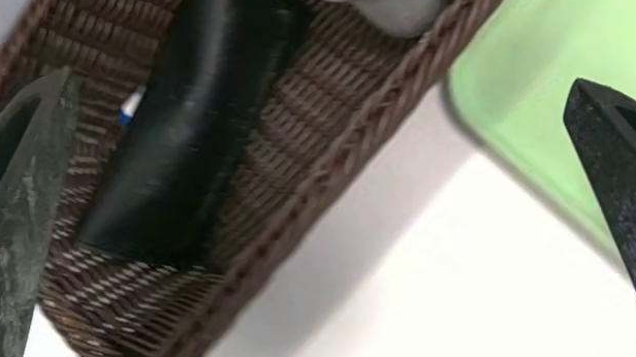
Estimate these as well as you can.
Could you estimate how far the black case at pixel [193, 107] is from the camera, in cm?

34.5 cm.

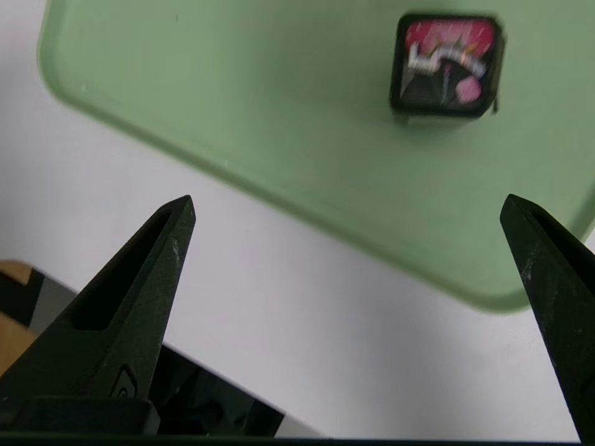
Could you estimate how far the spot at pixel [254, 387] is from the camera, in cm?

30.3 cm.

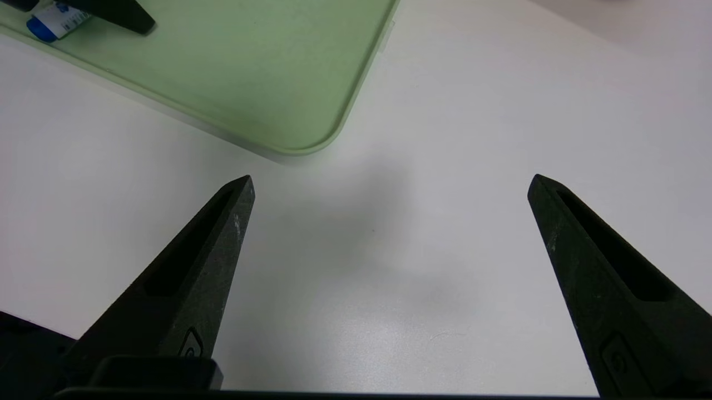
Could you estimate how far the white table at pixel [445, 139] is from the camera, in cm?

26.6 cm.

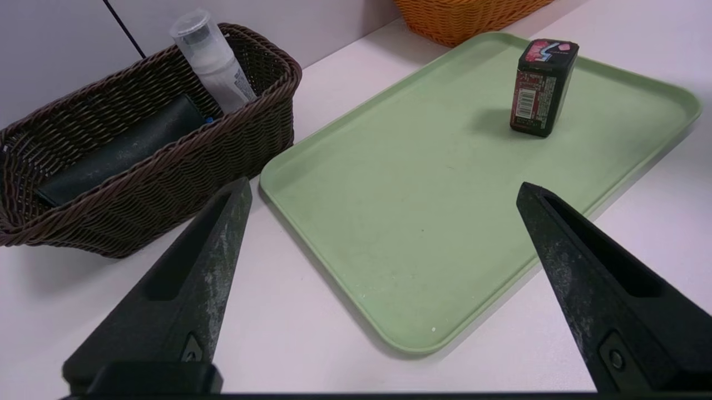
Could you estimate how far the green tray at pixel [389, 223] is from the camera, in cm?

33.4 cm.

